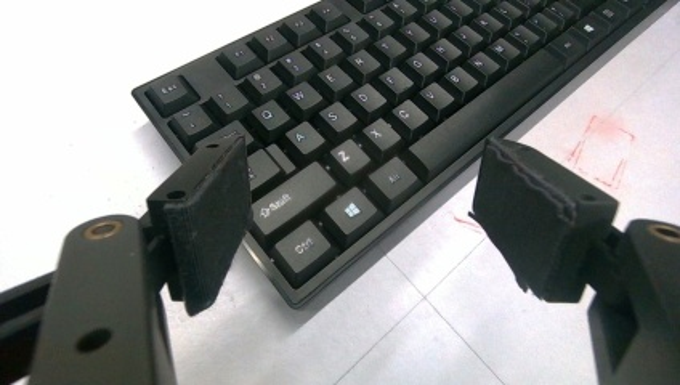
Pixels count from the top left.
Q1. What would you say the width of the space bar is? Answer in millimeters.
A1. approx. 17 mm

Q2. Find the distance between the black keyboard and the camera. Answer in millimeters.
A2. approx. 166 mm

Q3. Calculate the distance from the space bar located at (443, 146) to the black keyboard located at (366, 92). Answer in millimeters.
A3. approx. 45 mm

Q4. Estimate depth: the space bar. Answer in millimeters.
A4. approx. 157 mm

